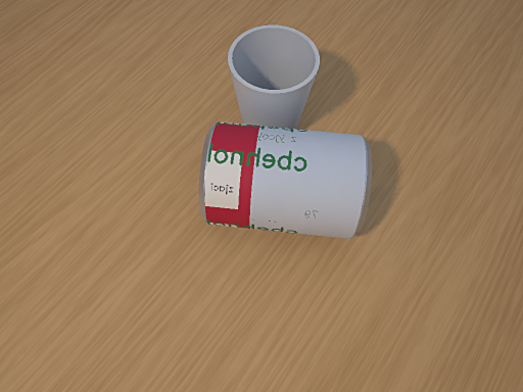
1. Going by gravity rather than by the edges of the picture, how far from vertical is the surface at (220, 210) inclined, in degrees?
Roughly 20°.
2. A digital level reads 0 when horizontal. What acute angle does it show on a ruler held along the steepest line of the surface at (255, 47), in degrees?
Roughly 83°.
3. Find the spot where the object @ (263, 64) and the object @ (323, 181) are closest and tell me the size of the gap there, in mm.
Roughly 9 millimeters.
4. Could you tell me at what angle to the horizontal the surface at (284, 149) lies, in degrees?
Roughly 3°.
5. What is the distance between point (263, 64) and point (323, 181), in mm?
Roughly 126 millimeters.
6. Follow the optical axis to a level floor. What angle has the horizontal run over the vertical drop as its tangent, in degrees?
Roughly 27°.
